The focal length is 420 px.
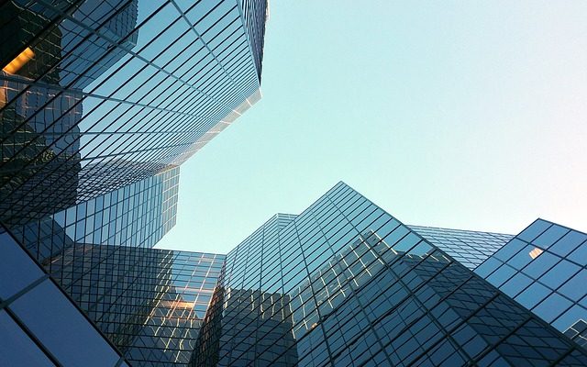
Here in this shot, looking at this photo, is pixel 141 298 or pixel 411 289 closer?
pixel 411 289

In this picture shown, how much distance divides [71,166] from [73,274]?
8475 millimetres

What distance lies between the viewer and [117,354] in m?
10.3

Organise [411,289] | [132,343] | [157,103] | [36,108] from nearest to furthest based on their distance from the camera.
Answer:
[36,108]
[411,289]
[157,103]
[132,343]

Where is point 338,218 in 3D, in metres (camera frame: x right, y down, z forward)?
(4.10, 3.19, 38.19)

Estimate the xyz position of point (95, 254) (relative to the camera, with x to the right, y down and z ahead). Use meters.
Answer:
(-14.61, 5.25, 31.25)

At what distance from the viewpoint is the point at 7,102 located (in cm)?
1204

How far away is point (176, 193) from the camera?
6669cm

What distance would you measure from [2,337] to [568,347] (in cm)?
1523

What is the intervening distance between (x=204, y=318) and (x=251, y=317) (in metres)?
11.9

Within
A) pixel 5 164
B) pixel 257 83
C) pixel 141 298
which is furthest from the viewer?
pixel 257 83

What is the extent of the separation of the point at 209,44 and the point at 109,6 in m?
10.8

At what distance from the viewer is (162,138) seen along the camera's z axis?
34.2 metres

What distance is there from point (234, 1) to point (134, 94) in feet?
22.8

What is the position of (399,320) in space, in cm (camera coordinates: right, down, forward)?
(452, 585, 1803)

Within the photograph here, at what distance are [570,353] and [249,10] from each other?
98.4 feet

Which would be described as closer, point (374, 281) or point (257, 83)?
point (374, 281)

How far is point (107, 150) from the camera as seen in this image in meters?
24.7

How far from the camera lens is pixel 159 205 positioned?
53.8 m

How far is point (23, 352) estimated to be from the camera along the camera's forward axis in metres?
6.89

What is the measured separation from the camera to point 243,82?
44.3m

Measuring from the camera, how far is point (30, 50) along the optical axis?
1109cm

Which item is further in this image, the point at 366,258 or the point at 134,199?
the point at 134,199
